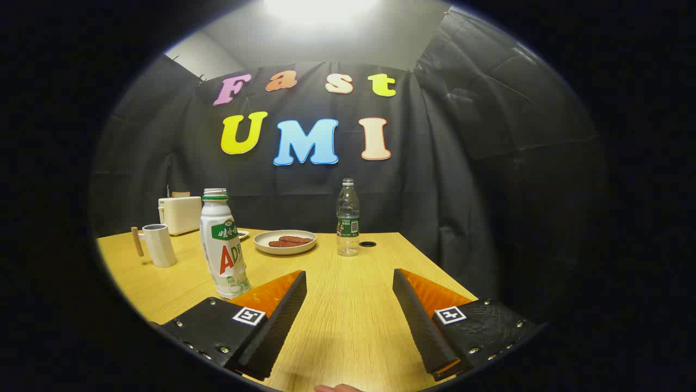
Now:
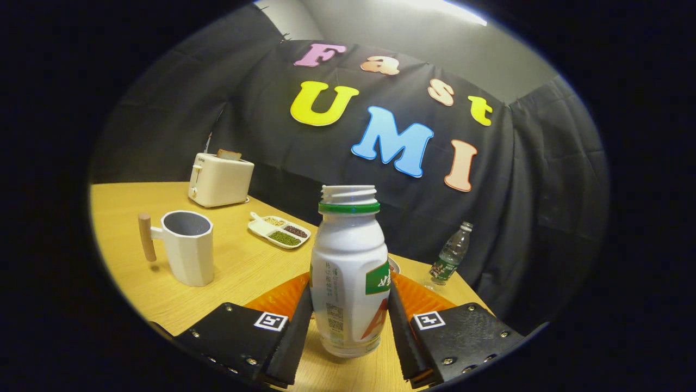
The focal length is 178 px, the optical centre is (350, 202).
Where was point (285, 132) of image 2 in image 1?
[221, 166]
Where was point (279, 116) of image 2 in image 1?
[214, 155]
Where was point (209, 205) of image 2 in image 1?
[177, 233]
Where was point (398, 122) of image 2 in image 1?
[304, 125]
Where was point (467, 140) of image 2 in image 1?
[374, 115]
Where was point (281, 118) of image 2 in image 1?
[216, 156]
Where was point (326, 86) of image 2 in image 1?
[242, 117]
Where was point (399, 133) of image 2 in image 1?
[307, 133]
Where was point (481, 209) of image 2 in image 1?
[410, 169]
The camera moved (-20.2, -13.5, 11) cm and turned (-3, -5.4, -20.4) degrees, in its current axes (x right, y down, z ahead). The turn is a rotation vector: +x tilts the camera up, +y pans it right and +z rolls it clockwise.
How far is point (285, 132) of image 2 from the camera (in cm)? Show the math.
In image 1: (221, 166)
Lens distortion: too large to triangulate
Estimated depth: about 72.3 cm
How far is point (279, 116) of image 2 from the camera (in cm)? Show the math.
In image 1: (214, 155)
Lens distortion: too large to triangulate
Estimated depth: about 71.4 cm
